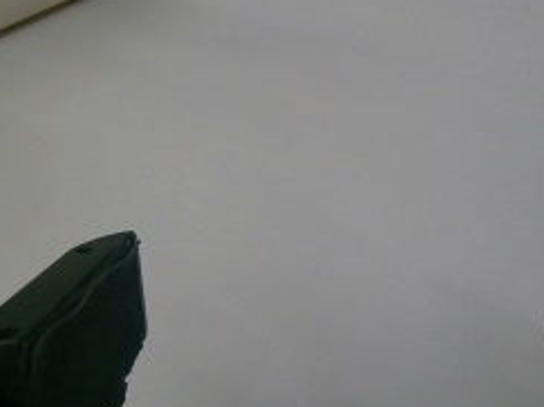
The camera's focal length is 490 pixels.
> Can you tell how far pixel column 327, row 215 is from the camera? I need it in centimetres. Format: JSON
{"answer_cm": 18.7}
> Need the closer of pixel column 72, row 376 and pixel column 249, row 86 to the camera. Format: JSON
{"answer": "pixel column 72, row 376"}
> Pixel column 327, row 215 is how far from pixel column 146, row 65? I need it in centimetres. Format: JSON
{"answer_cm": 16.4}
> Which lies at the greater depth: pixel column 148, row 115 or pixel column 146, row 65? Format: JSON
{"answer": "pixel column 146, row 65"}
